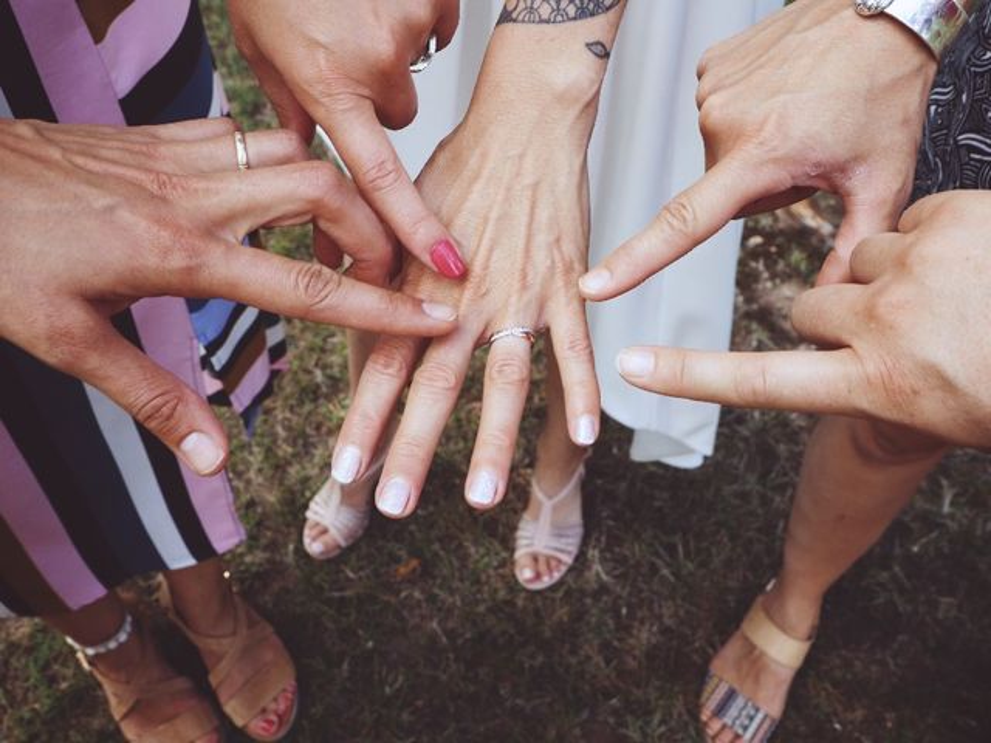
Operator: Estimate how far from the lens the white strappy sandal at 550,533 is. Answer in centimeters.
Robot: 153.1 centimeters
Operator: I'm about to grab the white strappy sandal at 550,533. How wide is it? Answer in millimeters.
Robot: 81 millimeters
